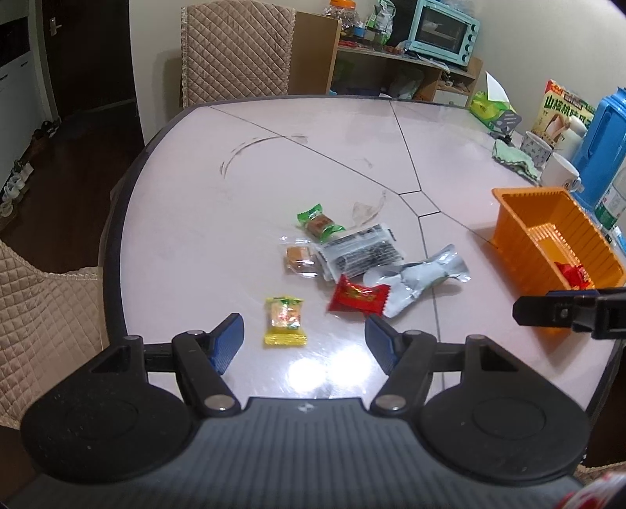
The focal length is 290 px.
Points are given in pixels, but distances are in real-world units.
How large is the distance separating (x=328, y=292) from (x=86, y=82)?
297.5 cm

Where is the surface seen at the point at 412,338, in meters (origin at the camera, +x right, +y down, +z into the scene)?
(0.038, 0.032, 0.095)

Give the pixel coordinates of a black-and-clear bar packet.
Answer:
(358,254)

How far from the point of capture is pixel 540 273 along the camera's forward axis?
0.831 ft

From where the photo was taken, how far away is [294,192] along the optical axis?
0.348 metres

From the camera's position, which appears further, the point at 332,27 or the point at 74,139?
the point at 74,139

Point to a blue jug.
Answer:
[604, 145]

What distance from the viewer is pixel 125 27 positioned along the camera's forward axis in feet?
4.772

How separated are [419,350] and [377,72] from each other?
1.683m

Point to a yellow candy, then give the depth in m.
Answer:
[285,321], 0.224 m

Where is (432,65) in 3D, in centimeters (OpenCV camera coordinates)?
(57.6, -82.8, 104.5)

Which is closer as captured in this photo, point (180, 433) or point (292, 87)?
point (180, 433)

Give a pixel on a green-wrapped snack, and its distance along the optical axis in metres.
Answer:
(319, 223), 0.295 metres

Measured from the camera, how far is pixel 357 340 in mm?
233

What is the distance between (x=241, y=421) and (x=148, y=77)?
56.30 inches

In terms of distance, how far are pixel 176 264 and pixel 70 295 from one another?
0.530 meters

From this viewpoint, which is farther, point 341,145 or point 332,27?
point 332,27

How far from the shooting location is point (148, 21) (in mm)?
808

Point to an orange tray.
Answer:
[508,213]

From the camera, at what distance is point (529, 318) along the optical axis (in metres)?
0.145

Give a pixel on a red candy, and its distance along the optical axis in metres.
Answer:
(358, 299), 0.236 metres

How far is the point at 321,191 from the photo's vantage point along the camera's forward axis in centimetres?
35.5

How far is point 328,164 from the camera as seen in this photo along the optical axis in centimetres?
40.0
